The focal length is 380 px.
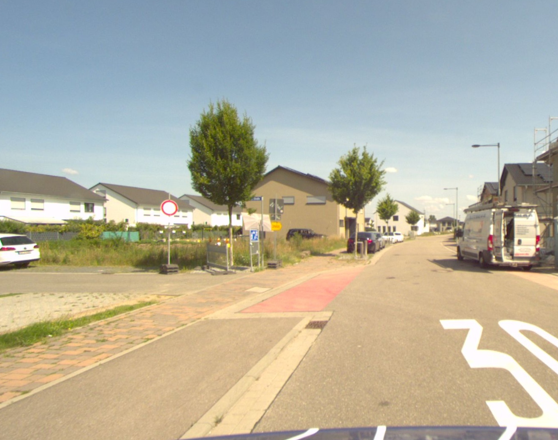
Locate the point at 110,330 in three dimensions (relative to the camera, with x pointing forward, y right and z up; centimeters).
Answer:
(748, -269, -189)

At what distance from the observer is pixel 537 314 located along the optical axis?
6577mm

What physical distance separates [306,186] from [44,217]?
106 feet

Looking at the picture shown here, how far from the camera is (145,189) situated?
78.5m

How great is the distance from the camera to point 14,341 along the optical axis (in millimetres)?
7008

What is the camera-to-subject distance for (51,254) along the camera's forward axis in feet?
67.9

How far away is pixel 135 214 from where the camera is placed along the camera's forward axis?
227 ft

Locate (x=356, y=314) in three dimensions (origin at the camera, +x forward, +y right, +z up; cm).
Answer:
(756, 161, -192)

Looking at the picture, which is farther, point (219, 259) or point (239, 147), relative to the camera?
point (219, 259)

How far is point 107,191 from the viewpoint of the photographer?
71.3 m

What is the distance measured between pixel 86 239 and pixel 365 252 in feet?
101

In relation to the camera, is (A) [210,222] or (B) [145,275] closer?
(B) [145,275]

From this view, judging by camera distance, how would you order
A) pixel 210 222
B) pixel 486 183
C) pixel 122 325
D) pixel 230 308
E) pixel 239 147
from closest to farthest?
pixel 122 325 < pixel 230 308 < pixel 239 147 < pixel 486 183 < pixel 210 222

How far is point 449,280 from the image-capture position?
11.6m

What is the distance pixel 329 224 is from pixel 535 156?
2515 cm

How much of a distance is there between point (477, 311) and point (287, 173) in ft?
130

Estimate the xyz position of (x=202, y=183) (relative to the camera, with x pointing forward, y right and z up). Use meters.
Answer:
(14.93, -2.42, 1.29)

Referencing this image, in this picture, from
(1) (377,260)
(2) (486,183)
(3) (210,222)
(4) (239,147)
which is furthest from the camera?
(3) (210,222)

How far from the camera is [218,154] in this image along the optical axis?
15.0 meters

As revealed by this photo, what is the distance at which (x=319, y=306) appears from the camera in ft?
28.7

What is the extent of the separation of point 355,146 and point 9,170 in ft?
174

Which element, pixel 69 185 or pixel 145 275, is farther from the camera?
pixel 69 185

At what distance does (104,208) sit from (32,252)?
46722 mm
